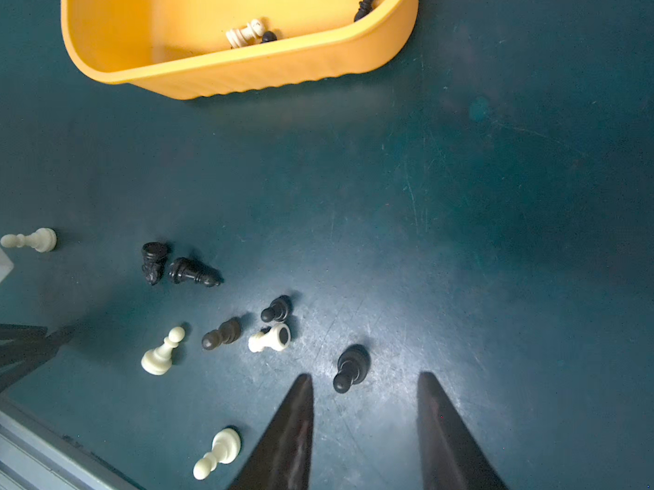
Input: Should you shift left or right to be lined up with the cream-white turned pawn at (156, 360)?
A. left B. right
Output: A
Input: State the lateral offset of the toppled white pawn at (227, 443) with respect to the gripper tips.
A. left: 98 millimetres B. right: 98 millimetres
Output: A
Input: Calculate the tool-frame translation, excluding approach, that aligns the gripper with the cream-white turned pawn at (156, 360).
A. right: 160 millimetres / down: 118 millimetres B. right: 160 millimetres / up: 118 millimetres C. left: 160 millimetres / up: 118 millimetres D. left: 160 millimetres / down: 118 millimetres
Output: D
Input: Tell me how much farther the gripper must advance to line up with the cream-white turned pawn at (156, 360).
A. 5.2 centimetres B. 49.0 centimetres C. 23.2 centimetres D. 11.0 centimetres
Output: D
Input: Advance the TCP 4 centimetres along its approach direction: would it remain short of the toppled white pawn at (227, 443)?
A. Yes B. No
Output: A
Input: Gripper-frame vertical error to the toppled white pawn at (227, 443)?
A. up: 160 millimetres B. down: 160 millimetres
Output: B
